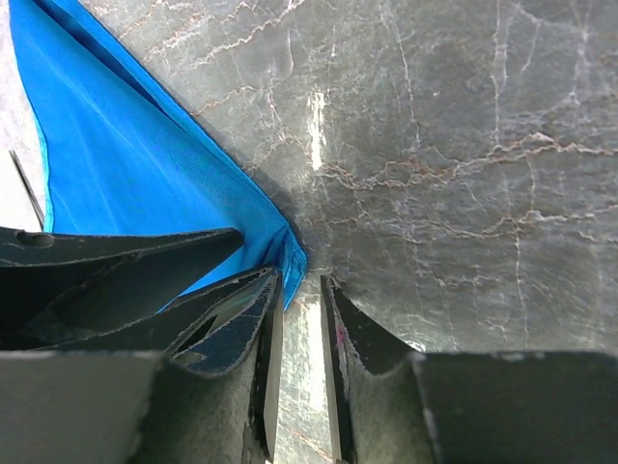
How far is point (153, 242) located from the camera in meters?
0.138

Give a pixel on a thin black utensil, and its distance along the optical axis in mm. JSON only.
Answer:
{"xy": [29, 192], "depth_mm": 398}

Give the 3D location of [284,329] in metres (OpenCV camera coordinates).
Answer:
(-0.011, 0.046, 0.182)

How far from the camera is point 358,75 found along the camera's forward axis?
0.377 feet

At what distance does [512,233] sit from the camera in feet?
0.332

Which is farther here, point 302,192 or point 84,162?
point 84,162

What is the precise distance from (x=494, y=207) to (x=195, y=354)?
3.31 inches

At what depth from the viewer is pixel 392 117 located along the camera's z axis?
0.112 meters

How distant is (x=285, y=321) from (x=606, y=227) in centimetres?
13.0

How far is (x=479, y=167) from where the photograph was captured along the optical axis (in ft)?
0.332

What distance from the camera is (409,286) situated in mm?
128

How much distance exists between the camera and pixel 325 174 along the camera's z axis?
0.136 m

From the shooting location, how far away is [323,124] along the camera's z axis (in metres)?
0.129

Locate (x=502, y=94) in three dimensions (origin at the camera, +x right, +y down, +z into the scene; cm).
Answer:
(4.8, -3.4, 9.2)

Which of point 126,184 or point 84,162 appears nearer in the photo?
point 126,184

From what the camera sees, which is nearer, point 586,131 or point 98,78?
point 586,131

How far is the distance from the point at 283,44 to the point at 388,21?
0.040m

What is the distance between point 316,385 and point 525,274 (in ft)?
0.374
